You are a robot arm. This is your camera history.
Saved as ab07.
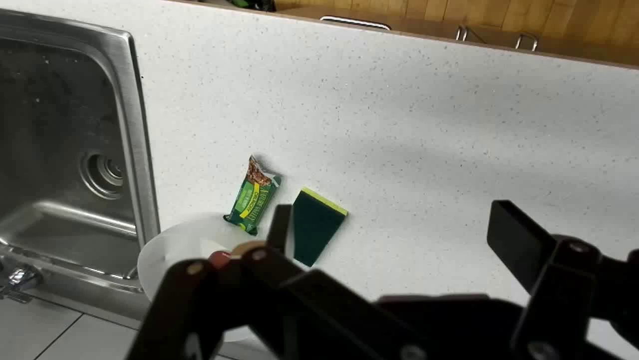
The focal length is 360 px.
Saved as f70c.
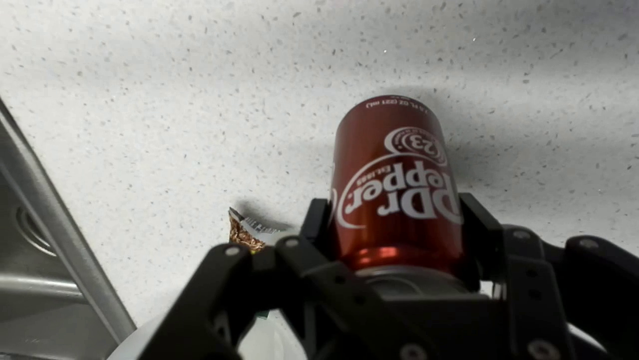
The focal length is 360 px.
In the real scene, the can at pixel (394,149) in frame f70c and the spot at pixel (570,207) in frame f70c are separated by 16.8 cm, point to point.
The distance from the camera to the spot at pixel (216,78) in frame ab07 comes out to 46.0 cm.
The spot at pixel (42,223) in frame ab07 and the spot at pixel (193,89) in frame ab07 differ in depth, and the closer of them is the spot at pixel (193,89) in frame ab07.
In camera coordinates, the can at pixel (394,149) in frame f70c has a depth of 15.4 cm.
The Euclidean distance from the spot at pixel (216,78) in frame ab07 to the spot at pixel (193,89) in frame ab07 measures 3.8 cm.
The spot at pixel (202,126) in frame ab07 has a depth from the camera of 49.5 cm.
